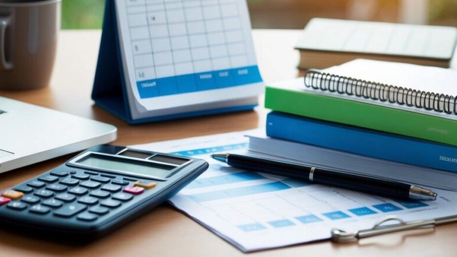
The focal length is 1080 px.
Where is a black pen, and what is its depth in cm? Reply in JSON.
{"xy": [328, 177], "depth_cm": 68.8}
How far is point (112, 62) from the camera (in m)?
0.854
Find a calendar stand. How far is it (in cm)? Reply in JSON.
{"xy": [173, 40], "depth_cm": 85.1}
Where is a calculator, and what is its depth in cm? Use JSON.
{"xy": [90, 191], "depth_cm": 64.6}
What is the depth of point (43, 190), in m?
0.648
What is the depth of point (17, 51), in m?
0.882
